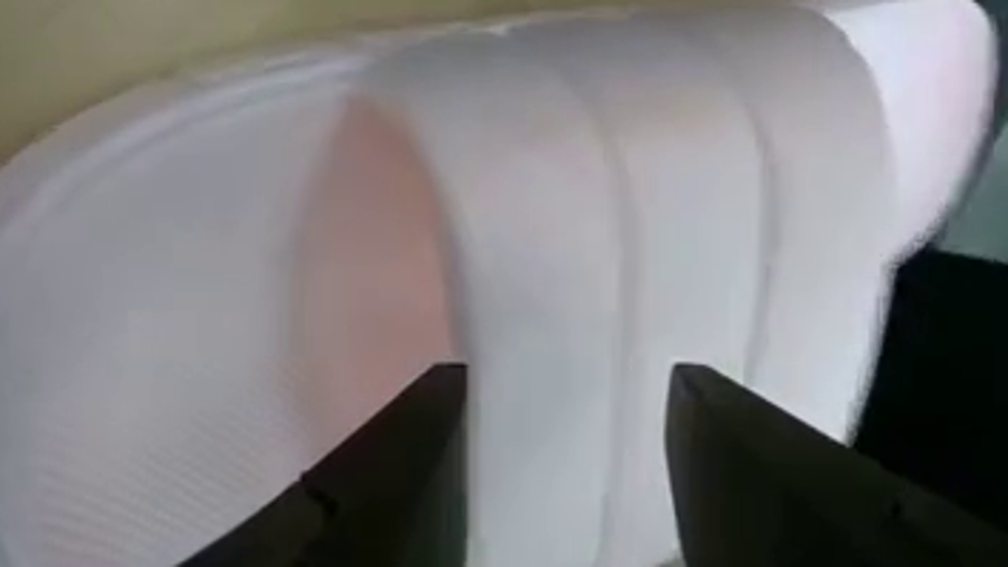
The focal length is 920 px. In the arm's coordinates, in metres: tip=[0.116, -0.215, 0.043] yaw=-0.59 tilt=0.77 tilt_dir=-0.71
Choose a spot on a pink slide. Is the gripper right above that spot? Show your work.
Pink slide: pixel (576, 200)
Where the gripper would land: (406, 327)
Offset right in the picture ≈ 0.021 m
Offset up in the picture ≈ 0.015 m
Picture right, in the arm's axes = (cos(yaw), sin(yaw)) = (cos(-0.59), sin(-0.59)) = (0.831, -0.556)
Picture up, in the arm's axes = (-sin(yaw), cos(yaw)) = (0.556, 0.831)
Move = offset right * picture right + offset up * picture up = 0.021 * (0.831, -0.556) + 0.015 * (0.556, 0.831) = (0.026, 0.001) m
New position = tip + move = (0.116, -0.215) + (0.026, 0.001) = (0.142, -0.214) m
Distance to move = sqrt(0.026^2 + 0.001^2) = 0.026 m
Lined up (within 0.02 m)? 0.026 >= 0.02, so no
